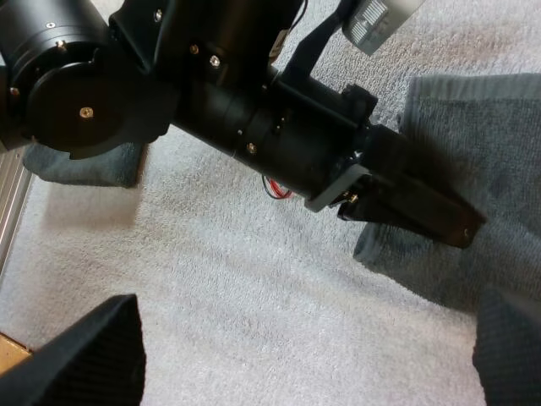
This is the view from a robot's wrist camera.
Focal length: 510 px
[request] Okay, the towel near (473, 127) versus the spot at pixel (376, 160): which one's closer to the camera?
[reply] the spot at pixel (376, 160)
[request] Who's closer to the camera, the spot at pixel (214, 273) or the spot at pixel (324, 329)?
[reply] the spot at pixel (324, 329)
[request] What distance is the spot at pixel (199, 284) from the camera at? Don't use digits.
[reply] forty-five centimetres
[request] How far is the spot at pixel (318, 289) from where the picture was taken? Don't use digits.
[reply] thirty-nine centimetres
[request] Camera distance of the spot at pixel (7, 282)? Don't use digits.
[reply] sixty centimetres
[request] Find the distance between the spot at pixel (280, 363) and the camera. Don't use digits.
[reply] forty centimetres
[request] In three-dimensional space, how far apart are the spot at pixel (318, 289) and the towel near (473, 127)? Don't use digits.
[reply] sixteen centimetres
